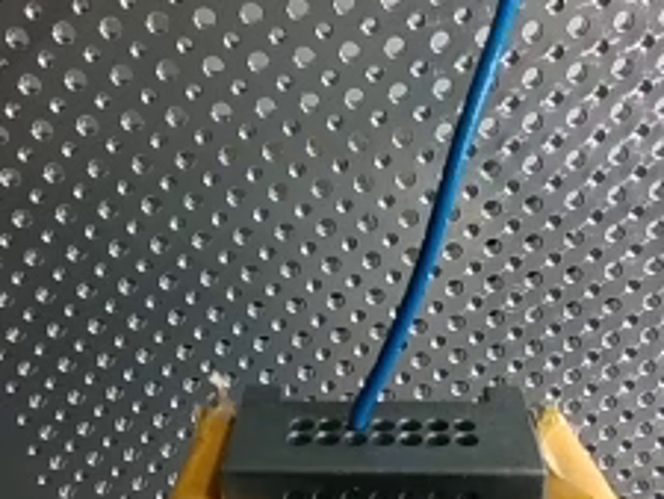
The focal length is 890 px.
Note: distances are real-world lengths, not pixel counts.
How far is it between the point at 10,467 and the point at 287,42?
0.28m

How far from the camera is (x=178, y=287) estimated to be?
44.1cm

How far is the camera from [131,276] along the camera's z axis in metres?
0.44

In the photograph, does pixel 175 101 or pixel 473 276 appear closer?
pixel 175 101

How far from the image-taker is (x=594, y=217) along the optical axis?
0.43 metres

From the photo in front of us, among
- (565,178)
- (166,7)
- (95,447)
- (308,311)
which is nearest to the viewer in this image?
(166,7)

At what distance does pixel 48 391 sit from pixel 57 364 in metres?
0.02

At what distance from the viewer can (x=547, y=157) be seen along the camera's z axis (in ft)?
1.37

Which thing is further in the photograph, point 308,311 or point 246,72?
point 308,311

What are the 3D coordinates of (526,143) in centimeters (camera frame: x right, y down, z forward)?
(9.0, -4.9, 41.3)

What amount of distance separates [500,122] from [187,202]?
0.15 metres

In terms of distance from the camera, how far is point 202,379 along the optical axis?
0.46 meters

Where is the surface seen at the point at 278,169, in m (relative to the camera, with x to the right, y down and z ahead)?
(-0.025, -0.037, 0.417)

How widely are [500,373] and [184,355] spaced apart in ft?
0.55

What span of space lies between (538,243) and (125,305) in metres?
0.21

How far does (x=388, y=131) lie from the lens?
410 millimetres

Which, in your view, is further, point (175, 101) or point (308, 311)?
point (308, 311)

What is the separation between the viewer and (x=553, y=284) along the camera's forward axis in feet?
1.45

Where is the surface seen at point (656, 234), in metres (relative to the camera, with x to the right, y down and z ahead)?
(0.160, -0.007, 0.434)

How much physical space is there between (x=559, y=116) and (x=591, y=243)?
0.07 meters

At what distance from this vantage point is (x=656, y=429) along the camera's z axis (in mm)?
481

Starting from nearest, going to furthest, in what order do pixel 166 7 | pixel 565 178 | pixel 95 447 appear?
pixel 166 7 → pixel 565 178 → pixel 95 447

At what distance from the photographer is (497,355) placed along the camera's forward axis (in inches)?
18.18
